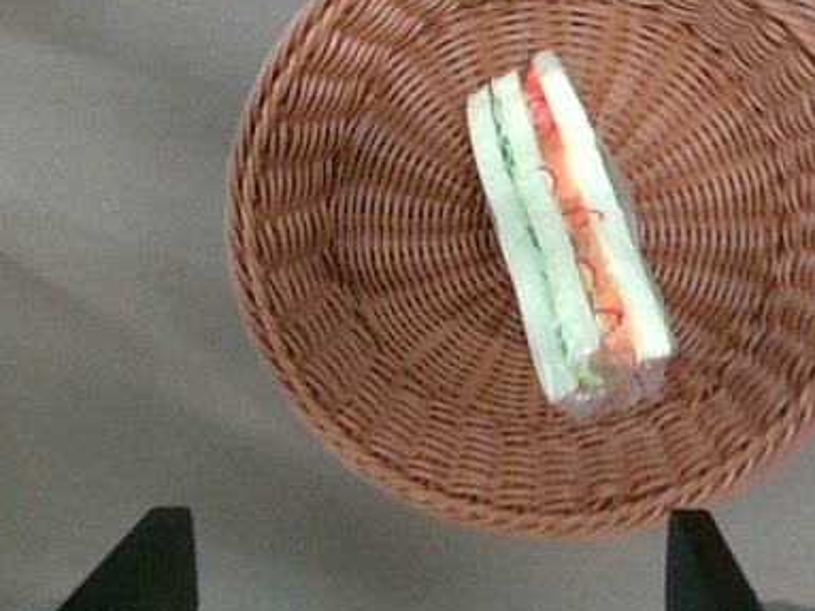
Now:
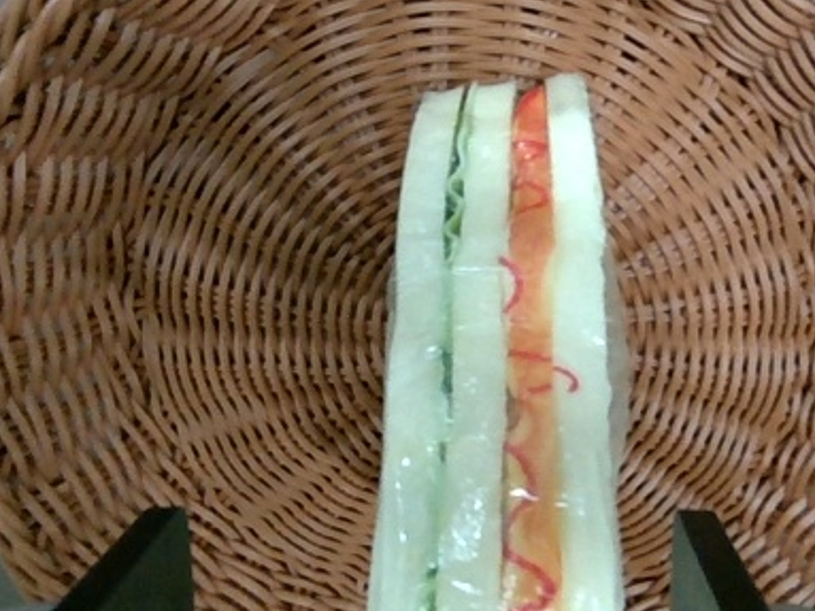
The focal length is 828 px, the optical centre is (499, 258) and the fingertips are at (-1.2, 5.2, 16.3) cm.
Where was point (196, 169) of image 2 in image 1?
[356, 195]
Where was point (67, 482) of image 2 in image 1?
[354, 402]
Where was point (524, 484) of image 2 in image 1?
[590, 272]
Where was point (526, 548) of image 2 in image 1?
[601, 302]
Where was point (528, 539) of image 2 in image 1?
[601, 298]
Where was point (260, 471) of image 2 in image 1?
[462, 364]
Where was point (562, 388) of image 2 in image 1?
[595, 219]
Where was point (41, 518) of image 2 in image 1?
[349, 425]
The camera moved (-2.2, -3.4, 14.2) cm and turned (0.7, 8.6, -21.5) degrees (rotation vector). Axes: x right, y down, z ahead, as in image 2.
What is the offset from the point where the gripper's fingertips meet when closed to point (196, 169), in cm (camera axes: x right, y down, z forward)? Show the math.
Match in image 1: (356, 195)
Lens distortion: small
Without the rotation = (356, 195) rotated by (-0.7, -8.6, 21.5) degrees = (260, 130)
Disparity in x = 260 - 196 = 64 px
Pixels from centre = 260 - 499 = -239 px
Depth = (focal length * move right - pixels from centre * move ahead) / disparity = (828 * (-2.2) - (-239) * 14.2) / 64 = (-1821.6 - (-3393.8)) / 64 = 1572.2 / 64 = 24.6 cm
Right of the camera = (x - centre x) * depth / focal length = (196 - 499) * 24.6 / 828 = -9.0 cm
Down from the camera = (y - centre y) * depth / focal length = (169 - 258) * 24.6 / 828 = -2.6 cm
Offset = (right, down, depth) - fingertips = (-9.0, -2.6, 24.6) - (-1.2, 5.2, 16.3) = (-7.8, -7.8, 8.3) cm
Would closing now pinch that exact spot? no
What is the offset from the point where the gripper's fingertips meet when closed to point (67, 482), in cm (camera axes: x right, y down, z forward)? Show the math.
Match in image 1: (354, 402)
Lens distortion: small
Without the rotation = (354, 402) rotated by (-0.7, -8.6, 21.5) degrees = (176, 329)
Disparity in y = 329 - 482 = -153 px
Pixels from centre = 329 - 258 = 71 px
Depth = (focal length * move down - pixels from centre * move ahead) / disparity = (828 * (-3.4) - 71 * 14.2) / (-153) = (-2815.2 - 1008.2) / (-153) = -3823.4 / (-153) = 25.0 cm
Right of the camera ≈ -13.2 cm
Down from the camera ≈ 6.8 cm
Offset = (right, down, depth) - fingertips = (-13.2, 6.8, 25.0) - (-1.2, 5.2, 16.3) = (-12.0, 1.6, 8.7) cm
Would closing now pinch that exact spot? no
